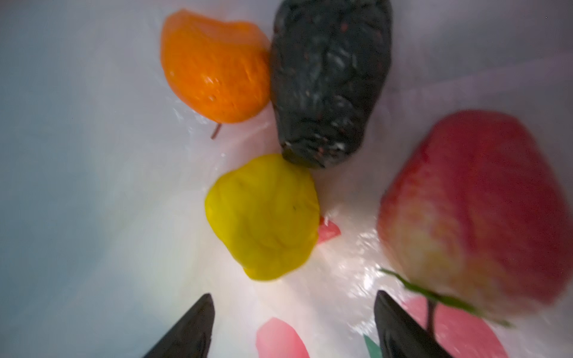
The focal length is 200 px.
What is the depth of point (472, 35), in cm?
8.8
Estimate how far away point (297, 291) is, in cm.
16.7
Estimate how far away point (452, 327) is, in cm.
10.8
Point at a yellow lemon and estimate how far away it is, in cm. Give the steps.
Position in the image: (261, 202)
Endpoints: (243, 166), (296, 268)
Size in the image = √((296 - 243)² + (268 - 166)²) = 115 px
Real size ≈ 6.3 cm
Distance from the camera = focal length × real size / size in the image = 200 × 6.3 / 115 = 11.0 cm
